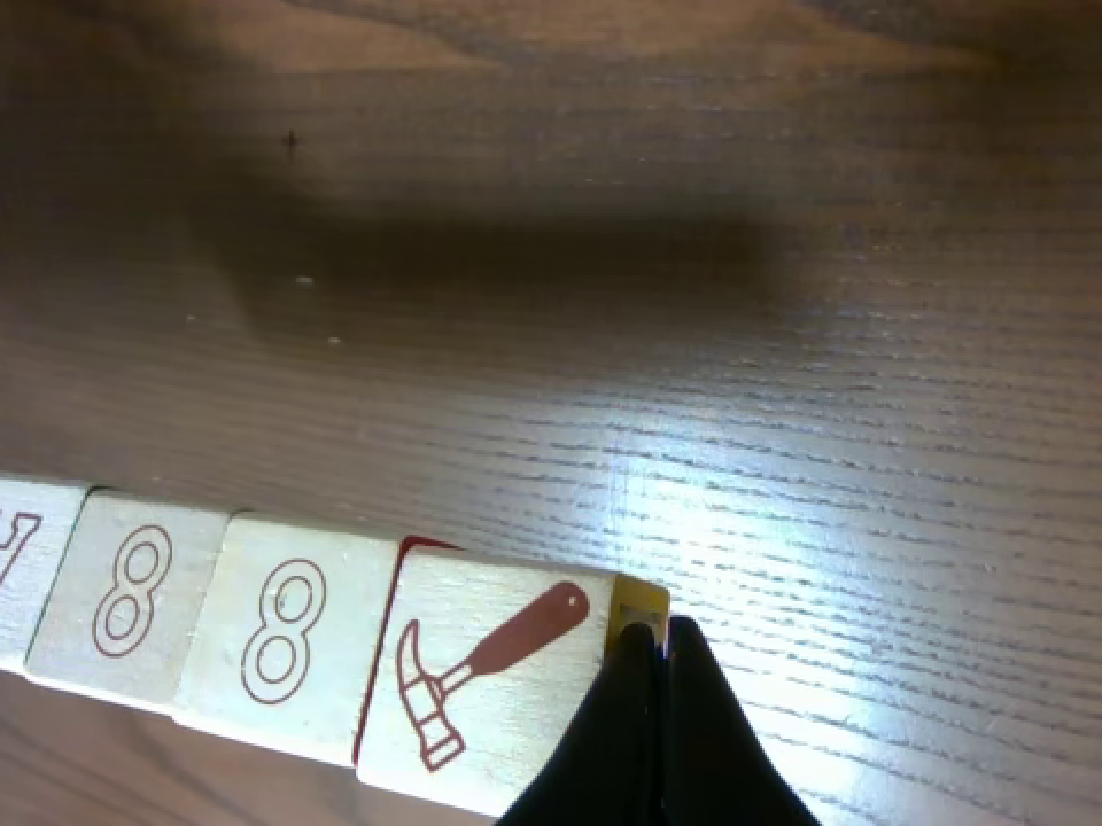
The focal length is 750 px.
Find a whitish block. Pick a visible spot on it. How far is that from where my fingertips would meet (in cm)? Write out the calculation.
Where the fingertips would meet: at (639, 683), depth ≈ 9.5 cm
Whitish block: at (113, 639), depth ≈ 11.2 cm
Forward = object depth - fingertip depth = 11.2 - 9.5 = 1.7 cm
Right of the fingertips ≈ -8.0 cm
Down from the fingertips ≈ 0.0 cm
Straight-line distance = √(forward² + right² + down²) = √(1.7² + (-8.0)² + 0.0²) = 8.2 cm
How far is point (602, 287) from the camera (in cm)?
17.2
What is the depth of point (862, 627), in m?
0.174
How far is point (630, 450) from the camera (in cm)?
18.1
